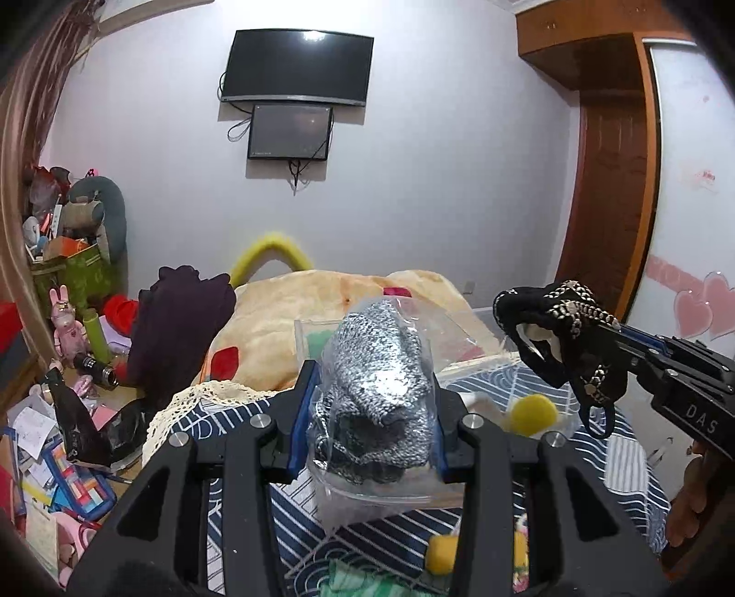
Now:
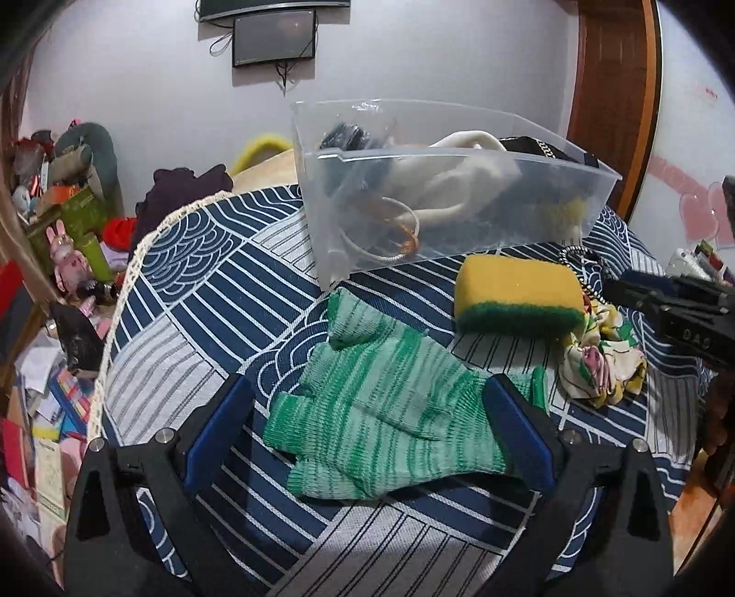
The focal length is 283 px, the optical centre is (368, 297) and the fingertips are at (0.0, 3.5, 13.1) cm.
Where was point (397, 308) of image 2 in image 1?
[382, 553]
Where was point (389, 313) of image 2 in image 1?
[376, 557]
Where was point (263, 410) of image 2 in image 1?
out of view
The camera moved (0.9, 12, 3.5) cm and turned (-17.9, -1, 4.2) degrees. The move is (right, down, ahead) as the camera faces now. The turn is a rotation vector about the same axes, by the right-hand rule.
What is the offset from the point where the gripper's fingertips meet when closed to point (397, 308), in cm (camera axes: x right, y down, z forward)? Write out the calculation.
Same point in image 1: (382, 553)
Lens distortion: too large to triangulate
Estimated depth ~ 14.7 cm
Right of the camera = (x - centre x) * depth / focal length = (397 - 368) * 14.7 / 283 = 1.5 cm
Down from the camera = (y - centre y) * depth / focal length = (308 - 297) * 14.7 / 283 = 0.6 cm
From the fingertips = (right, down, depth) - fingertips = (1.5, 0.6, 14.7) - (0.0, 3.5, 13.1) = (1.5, -2.9, 1.6) cm
Between the fingers? no
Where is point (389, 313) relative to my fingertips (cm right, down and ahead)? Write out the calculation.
Same point in image 1: (376, 557)
Lens distortion: too large to triangulate
Estimated depth ~ 14.5 cm
Right of the camera = (x - centre x) * depth / focal length = (389 - 368) * 14.5 / 283 = 1.1 cm
Down from the camera = (y - centre y) * depth / focal length = (313 - 297) * 14.5 / 283 = 0.8 cm
From the fingertips = (right, down, depth) - fingertips = (1.1, 0.8, 14.5) - (0.0, 3.5, 13.1) = (1.1, -2.7, 1.4) cm
Between the fingers? no
